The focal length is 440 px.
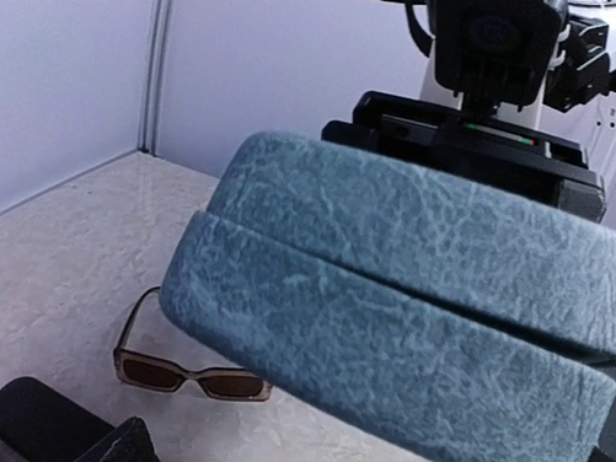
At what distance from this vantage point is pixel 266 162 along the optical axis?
59 mm

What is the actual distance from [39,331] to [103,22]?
527mm

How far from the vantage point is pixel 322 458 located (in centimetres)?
33.6

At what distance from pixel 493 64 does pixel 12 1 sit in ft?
2.065

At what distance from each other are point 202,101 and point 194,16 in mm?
171

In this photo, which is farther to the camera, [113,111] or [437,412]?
[113,111]

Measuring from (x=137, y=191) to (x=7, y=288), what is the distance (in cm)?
30.2

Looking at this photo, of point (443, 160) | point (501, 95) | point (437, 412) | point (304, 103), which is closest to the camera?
point (437, 412)

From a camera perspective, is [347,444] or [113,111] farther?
[113,111]

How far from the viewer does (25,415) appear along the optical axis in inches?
10.61

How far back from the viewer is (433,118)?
16.8cm

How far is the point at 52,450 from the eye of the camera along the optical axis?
10.06 inches

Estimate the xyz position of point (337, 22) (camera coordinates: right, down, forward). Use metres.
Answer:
(0.046, -0.350, 0.673)

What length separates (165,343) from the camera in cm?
41.7

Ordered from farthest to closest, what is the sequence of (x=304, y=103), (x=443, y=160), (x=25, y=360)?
(x=304, y=103)
(x=25, y=360)
(x=443, y=160)

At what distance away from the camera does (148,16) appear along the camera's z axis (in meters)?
0.733

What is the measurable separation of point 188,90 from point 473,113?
77.0 centimetres

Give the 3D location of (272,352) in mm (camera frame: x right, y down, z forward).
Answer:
(-4, 15, 51)

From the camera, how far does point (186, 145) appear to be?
87.7cm

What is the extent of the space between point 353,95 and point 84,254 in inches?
19.54

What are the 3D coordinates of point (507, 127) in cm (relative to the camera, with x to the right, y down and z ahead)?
(7.8, -4.1, 15.5)

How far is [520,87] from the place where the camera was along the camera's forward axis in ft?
0.380

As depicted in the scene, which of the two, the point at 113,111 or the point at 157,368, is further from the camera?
the point at 113,111
